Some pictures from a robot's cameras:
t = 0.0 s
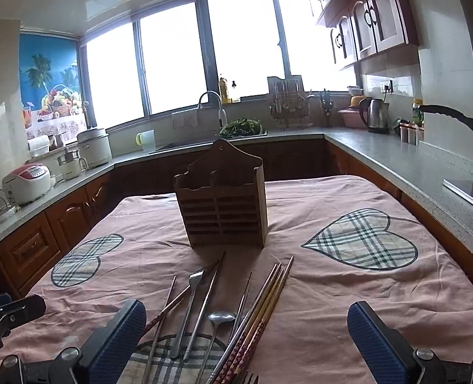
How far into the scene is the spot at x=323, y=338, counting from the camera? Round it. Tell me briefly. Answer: Roughly 0.21 m.
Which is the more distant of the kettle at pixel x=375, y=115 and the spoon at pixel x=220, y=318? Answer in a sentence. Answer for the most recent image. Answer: The kettle, it's more distant.
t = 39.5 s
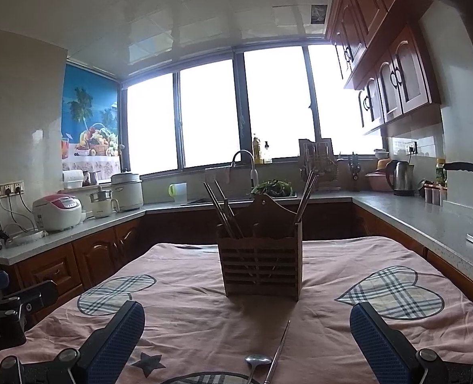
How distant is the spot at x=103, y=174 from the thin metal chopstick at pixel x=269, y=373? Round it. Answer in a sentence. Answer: The distance is about 2.45 m.
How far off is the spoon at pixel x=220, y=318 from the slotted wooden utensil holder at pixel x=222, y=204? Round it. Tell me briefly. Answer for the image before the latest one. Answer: Roughly 0.19 m in a straight line.
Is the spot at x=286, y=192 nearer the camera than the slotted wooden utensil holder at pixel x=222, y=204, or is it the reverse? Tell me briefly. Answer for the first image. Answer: the slotted wooden utensil holder at pixel x=222, y=204
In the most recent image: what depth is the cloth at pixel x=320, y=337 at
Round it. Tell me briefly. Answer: Approximately 0.28 m.
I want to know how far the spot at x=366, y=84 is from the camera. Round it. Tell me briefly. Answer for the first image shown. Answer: Somewhere near 1.78 m.
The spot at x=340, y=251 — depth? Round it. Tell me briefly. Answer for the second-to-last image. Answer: Approximately 0.36 m.
